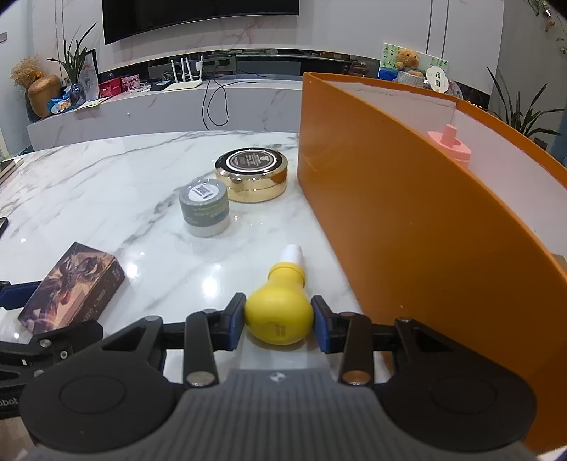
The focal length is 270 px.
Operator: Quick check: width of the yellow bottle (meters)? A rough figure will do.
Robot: 0.03m.
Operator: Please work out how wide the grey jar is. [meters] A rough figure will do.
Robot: 0.04m.
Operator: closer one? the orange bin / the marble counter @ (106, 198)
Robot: The orange bin.
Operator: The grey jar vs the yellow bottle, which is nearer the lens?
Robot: The yellow bottle.
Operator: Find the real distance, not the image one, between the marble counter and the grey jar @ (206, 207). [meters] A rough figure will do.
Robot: 0.16m.
